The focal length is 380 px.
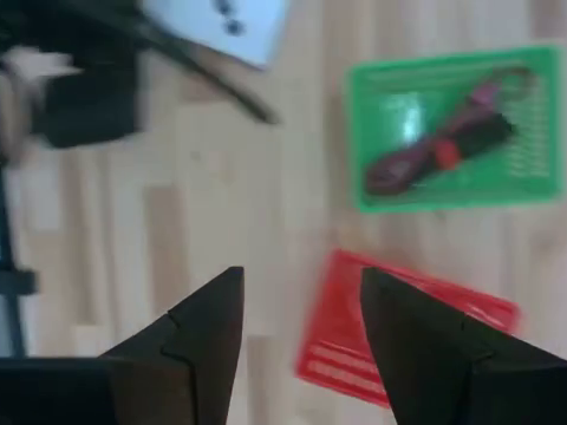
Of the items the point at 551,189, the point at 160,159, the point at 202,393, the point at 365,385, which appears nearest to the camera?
the point at 202,393

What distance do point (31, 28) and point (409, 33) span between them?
0.963ft

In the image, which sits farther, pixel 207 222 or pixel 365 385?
pixel 207 222

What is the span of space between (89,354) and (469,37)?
18.65 inches

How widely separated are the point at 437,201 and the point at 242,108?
188 millimetres

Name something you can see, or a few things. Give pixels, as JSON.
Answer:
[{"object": "green mesh bin", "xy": [455, 123]}, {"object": "dark red coiled cable", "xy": [437, 146]}]

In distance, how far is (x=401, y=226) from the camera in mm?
356

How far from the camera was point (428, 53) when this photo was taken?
341 millimetres

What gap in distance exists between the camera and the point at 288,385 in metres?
0.376

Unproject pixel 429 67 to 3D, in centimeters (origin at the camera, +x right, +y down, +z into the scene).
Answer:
(11.2, -11.1, 29.9)

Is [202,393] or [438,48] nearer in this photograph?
[202,393]

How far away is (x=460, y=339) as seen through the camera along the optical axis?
0.066 metres

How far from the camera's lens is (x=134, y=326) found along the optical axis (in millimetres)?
380

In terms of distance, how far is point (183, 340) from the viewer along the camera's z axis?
0.207 feet

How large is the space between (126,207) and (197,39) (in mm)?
171

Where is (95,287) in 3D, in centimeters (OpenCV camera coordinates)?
(-19.2, 7.6, 37.9)

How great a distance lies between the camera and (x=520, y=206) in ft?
1.144

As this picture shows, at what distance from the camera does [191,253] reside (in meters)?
0.370
